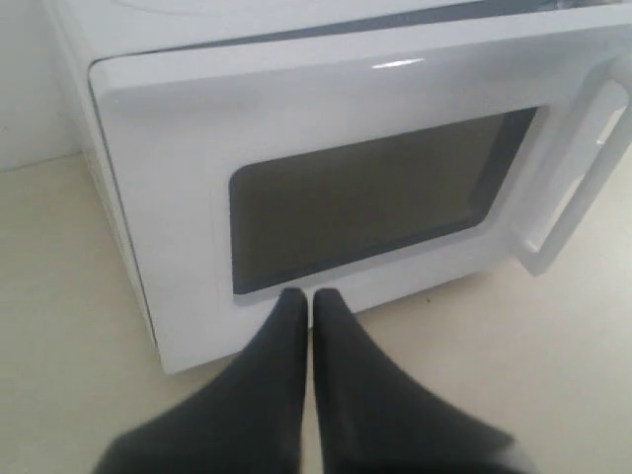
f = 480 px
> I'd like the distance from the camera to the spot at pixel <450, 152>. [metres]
0.342 metres from the camera.
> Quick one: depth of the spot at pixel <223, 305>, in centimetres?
That's 34.0 centimetres.
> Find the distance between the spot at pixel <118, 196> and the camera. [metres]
It's roughly 0.245 metres from the lens.
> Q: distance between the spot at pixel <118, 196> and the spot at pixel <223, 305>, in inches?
4.9 inches or so.
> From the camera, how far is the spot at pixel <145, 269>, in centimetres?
I'd say 28.2 centimetres.
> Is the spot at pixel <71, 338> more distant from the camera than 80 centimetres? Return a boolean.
False
